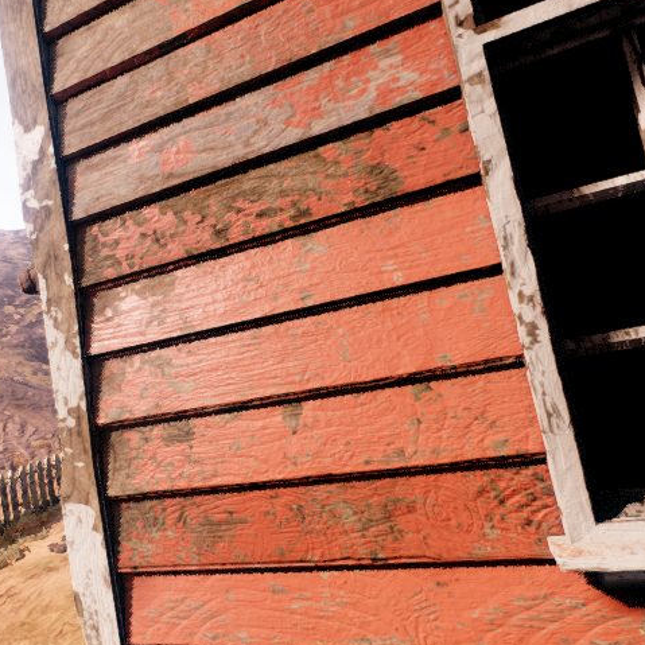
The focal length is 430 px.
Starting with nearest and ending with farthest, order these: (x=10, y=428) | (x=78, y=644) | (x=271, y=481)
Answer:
(x=271, y=481), (x=78, y=644), (x=10, y=428)

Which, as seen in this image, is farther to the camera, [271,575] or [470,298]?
[271,575]

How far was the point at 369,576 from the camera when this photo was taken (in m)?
1.06

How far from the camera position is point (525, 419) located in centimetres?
99

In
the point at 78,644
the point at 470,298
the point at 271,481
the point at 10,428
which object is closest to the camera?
the point at 470,298

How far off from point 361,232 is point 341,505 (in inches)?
27.1

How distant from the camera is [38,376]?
17.3 m

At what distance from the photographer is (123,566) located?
1.21m

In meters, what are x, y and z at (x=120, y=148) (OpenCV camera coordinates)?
(-0.62, -0.53, 1.28)

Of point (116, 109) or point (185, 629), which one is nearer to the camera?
point (185, 629)

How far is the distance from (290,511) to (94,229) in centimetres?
102

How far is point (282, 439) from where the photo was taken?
1120 mm

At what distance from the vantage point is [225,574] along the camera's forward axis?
1.15 metres

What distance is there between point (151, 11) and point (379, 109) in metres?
0.79

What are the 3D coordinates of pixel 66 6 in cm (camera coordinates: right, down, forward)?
(-83, -102, 134)

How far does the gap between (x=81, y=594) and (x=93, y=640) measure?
134mm

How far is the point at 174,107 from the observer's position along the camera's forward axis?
122 cm

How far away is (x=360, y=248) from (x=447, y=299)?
244mm

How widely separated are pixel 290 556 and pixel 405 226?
882mm

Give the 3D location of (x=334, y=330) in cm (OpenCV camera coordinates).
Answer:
(3, 2, 110)

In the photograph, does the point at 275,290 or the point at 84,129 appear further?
the point at 84,129

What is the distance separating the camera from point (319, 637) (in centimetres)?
107

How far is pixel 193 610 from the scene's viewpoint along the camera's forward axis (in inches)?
45.6
